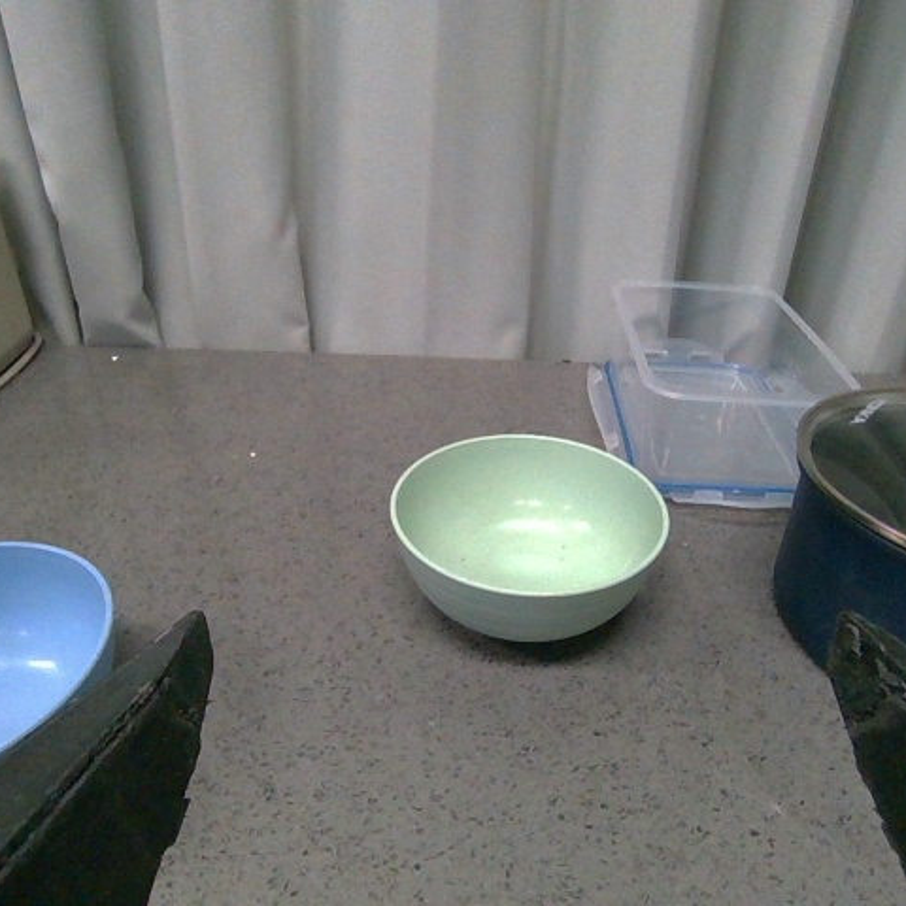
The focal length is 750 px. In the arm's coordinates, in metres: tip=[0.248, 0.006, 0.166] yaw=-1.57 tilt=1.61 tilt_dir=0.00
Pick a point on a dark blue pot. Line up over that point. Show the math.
Dark blue pot: at (874, 589)
Going straight down, the gripper lands: below the picture
Error right in the picture ≈ 0.169 m
Error up in the picture ≈ 0.174 m
Picture right, in the arm's axes = (cos(yaw), sin(yaw)) = (cos(-1.57), sin(-1.57)) = (0.001, -1.000)
Picture up, in the arm's axes = (-sin(yaw), cos(yaw)) = (1.000, 0.001)
Move = error right · picture right + error up · picture up = 0.169 · (0.001, -1.000) + 0.174 · (1.000, 0.001) = (0.174, -0.169) m
New position = tip + move = (0.248, 0.006) + (0.174, -0.169) = (0.422, -0.163) m
Length of the move = √(0.174² + (-0.169)²) = 0.243 m
Lined up already (within 0.02 m)? 0.243 ≥ 0.02, so no
